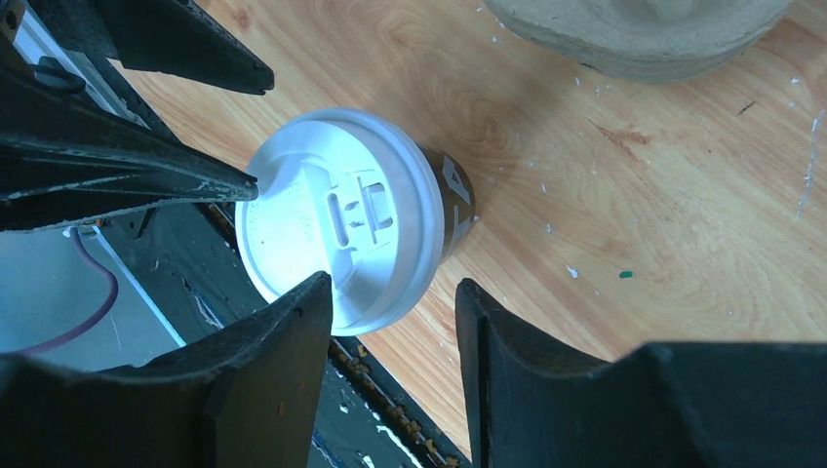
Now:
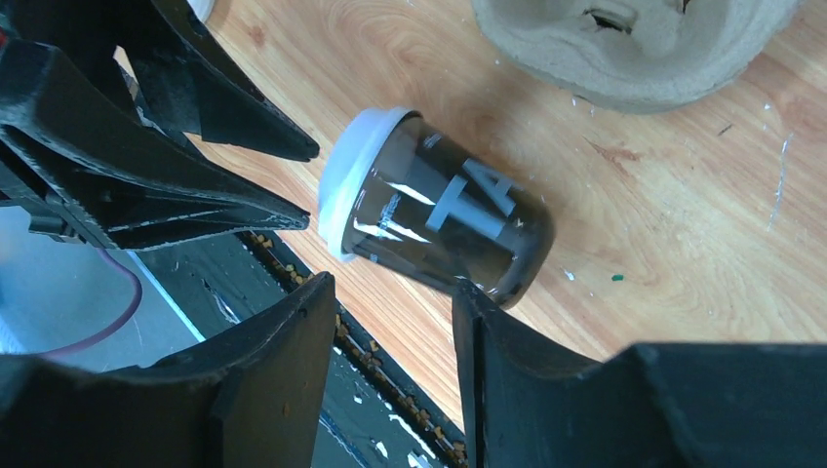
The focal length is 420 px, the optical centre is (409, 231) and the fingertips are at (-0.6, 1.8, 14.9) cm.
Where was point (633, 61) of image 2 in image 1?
[647, 20]
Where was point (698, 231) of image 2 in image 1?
[716, 222]
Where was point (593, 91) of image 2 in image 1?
[601, 47]
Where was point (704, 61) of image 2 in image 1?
[733, 8]
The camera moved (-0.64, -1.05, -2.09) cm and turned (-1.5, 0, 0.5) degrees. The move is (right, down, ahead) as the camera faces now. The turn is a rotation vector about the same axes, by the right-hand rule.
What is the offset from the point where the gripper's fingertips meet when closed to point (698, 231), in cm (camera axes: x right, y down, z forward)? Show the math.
In image 1: (716, 222)
Lens distortion: small
With the camera's turn undone = (716, 222) rotated by (1.5, 0, -0.5) degrees = (716, 208)
Disparity in y = 208 - 231 = -23 px
Pixels from centre = 208 - 231 = -23 px
Depth = (focal length * move down - pixels from centre * move ahead) / disparity = (420 * (-1.05) - (-23) * (-2.09)) / (-23) = (-441 - 48.07) / (-23) = -489.07 / (-23) = 21.3 cm
Right of the camera ≈ 14.9 cm
Down from the camera ≈ 0.0 cm
Offset = (right, down, depth) - fingertips = (14.9, 0.0, 21.3) - (-0.6, 1.8, 14.9) = (15.5, -1.8, 6.4) cm
Would closing now pinch that exact spot? no
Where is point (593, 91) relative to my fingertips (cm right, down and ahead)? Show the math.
In image 1: (601, 47)
Lens distortion: small
With the camera's turn undone = (601, 47) rotated by (1.5, 0, -0.5) degrees = (602, 32)
Disparity in y = 32 - 91 = -59 px
Pixels from centre = 32 - 231 = -199 px
Depth = (focal length * move down - pixels from centre * move ahead) / disparity = (420 * (-1.05) - (-199) * (-2.09)) / (-59) = (-441 - 415.91) / (-59) = -856.91 / (-59) = 14.5 cm
Right of the camera = (x - centre x) * depth / focal length = (593 - 409) * 14.5 / 420 = 6.4 cm
Down from the camera = (y - centre y) * depth / focal length = (91 - 231) * 14.5 / 420 = -4.8 cm
Offset = (right, down, depth) - fingertips = (6.4, -4.8, 14.5) - (-0.6, 1.8, 14.9) = (7.0, -6.6, -0.4) cm
Would closing now pinch that exact spot? no
